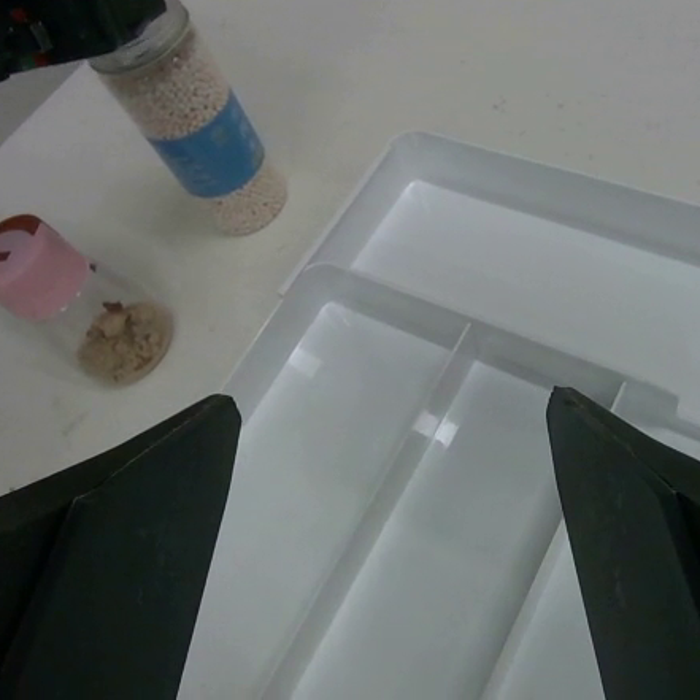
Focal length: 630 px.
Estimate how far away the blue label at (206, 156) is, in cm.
37.8
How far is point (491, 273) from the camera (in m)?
0.367
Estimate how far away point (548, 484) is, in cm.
29.8
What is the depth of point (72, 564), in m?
0.078
